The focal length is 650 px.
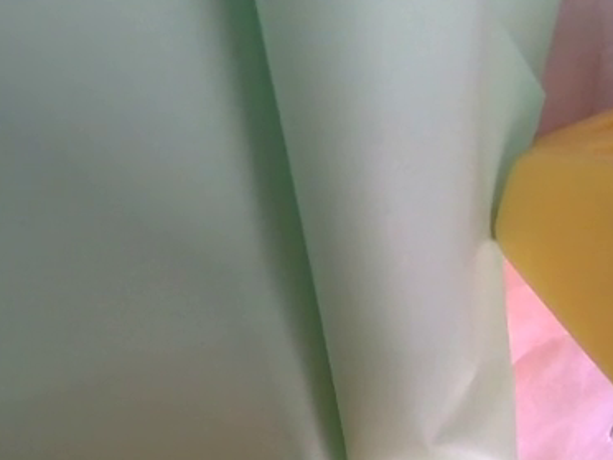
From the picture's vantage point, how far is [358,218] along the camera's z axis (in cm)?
7.8

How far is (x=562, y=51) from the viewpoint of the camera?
0.100 meters

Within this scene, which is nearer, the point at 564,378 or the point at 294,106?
the point at 294,106

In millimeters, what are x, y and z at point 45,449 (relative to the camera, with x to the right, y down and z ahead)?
(-28, 23, 66)

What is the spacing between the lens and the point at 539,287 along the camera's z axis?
0.270ft

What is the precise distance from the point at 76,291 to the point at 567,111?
0.079 metres

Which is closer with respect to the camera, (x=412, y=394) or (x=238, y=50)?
(x=238, y=50)

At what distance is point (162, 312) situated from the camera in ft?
0.231

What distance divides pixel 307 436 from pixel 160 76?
51 mm

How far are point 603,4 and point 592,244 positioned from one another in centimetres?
4.8

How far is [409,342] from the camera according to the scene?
0.287 feet

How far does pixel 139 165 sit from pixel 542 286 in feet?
0.167

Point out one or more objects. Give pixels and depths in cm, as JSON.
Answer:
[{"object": "paper", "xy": [76, 230], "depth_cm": 6.3}]

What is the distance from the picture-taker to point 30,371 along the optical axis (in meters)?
0.063

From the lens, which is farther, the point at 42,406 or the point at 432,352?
the point at 432,352

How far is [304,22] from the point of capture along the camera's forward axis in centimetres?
6.9

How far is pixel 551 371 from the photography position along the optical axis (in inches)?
4.73

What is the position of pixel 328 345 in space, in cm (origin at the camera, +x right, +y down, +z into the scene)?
(0.3, 1.5, 8.6)
